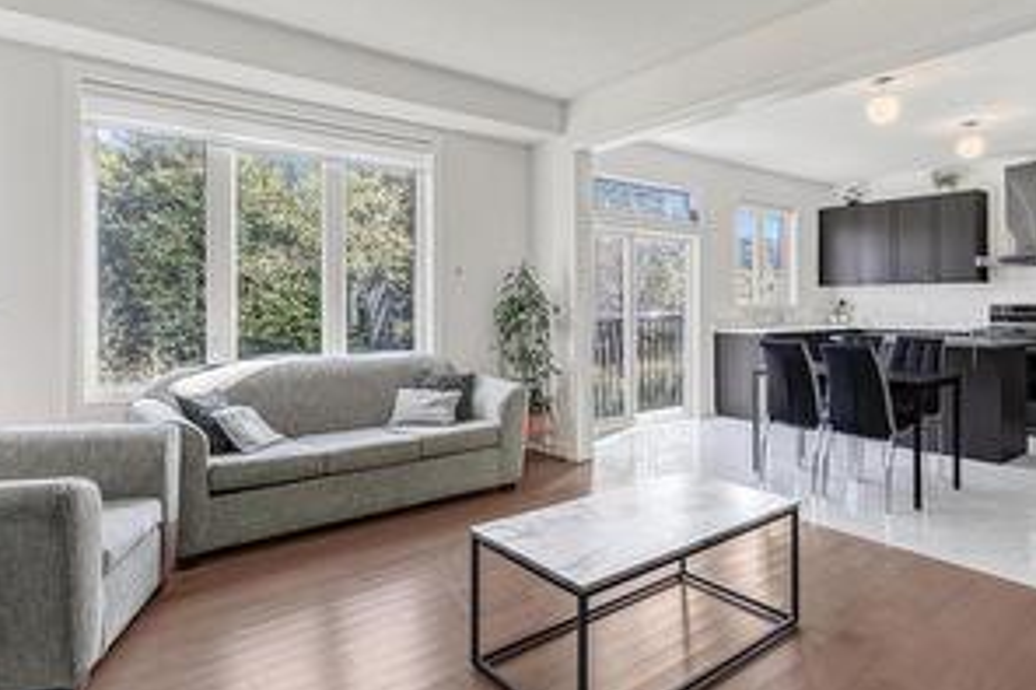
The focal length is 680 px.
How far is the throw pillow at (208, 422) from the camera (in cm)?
330.9
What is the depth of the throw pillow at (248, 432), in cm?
337.7
